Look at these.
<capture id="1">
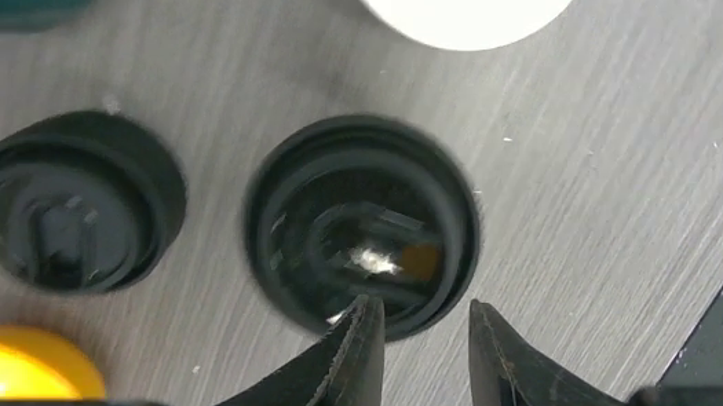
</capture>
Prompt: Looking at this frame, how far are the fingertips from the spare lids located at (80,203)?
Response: 19.3 cm

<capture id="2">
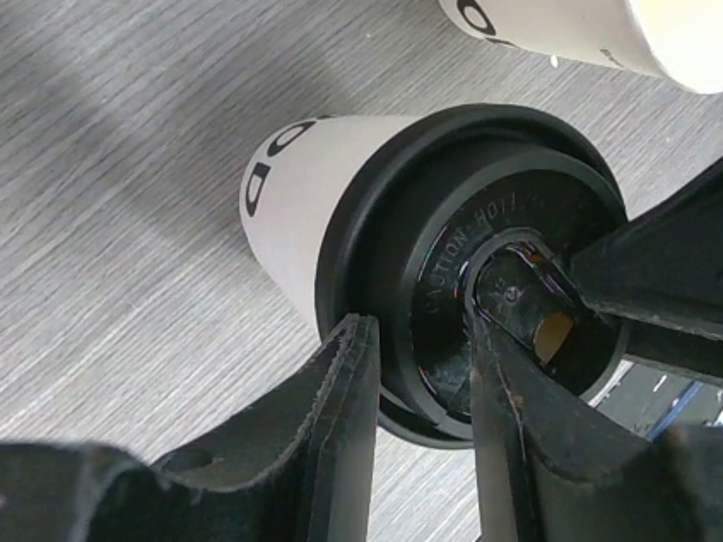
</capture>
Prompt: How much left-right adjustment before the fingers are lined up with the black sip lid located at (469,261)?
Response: right: 1.1 cm

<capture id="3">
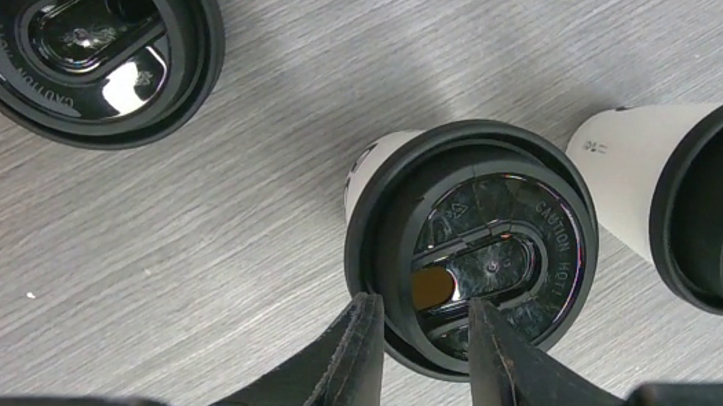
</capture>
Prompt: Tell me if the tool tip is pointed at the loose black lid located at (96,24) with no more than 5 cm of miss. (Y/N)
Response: N

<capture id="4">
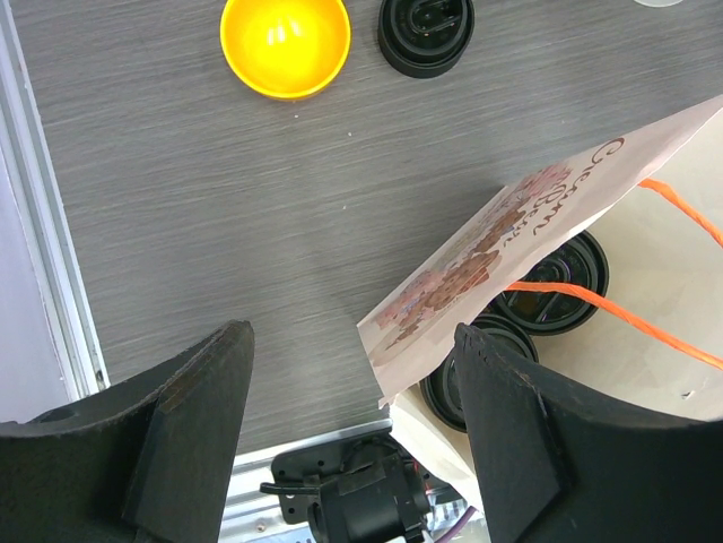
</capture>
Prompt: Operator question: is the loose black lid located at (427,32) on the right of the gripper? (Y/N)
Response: Y

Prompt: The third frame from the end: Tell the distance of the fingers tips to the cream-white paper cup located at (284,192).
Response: 6.6 cm

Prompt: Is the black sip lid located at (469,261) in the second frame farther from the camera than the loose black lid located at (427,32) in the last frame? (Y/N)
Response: N

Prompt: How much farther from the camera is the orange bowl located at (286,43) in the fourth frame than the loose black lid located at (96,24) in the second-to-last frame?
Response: 23.0 cm

